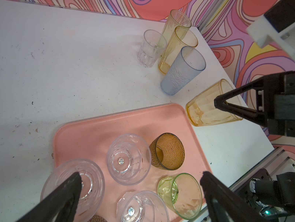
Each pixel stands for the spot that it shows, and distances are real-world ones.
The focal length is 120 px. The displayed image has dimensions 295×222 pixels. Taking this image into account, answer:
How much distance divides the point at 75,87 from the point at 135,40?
30.8 cm

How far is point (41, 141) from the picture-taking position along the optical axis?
0.840 feet

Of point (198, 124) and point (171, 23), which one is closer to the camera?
point (198, 124)

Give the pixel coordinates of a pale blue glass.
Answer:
[181,70]

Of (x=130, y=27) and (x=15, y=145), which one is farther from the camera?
(x=130, y=27)

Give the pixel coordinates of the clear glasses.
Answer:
[128,159]

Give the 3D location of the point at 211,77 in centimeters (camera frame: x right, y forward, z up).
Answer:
(30.1, 59.8, 14.8)

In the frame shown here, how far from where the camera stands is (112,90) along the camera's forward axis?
37.1cm

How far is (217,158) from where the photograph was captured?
42.3 centimetres

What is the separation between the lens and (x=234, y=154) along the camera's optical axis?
0.458 m

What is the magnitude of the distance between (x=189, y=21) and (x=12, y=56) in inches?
21.05

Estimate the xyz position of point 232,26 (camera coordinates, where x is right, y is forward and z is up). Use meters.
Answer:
(0.440, 0.663, 0.410)

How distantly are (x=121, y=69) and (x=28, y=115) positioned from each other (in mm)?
271

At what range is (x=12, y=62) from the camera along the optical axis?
0.292m

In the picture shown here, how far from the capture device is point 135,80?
0.419 metres

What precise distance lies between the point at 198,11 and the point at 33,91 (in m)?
0.856

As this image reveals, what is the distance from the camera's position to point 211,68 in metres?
0.629

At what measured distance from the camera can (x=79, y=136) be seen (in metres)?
0.285

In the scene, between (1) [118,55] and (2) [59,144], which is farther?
(1) [118,55]
